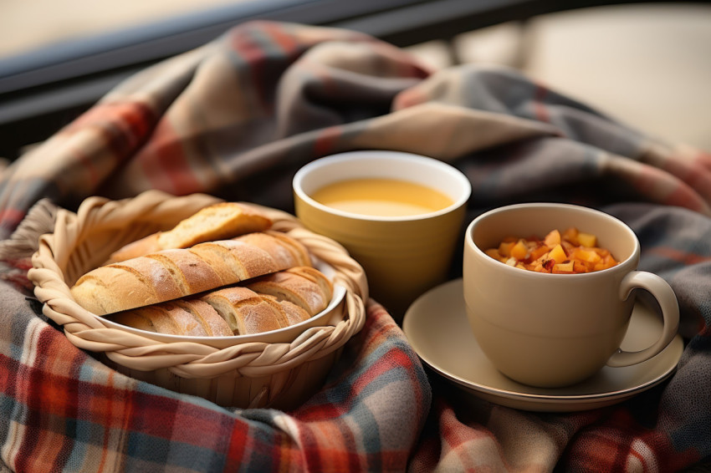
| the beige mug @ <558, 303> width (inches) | 4 |
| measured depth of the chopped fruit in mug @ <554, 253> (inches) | 24 |
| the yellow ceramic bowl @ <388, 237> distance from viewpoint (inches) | 26 |
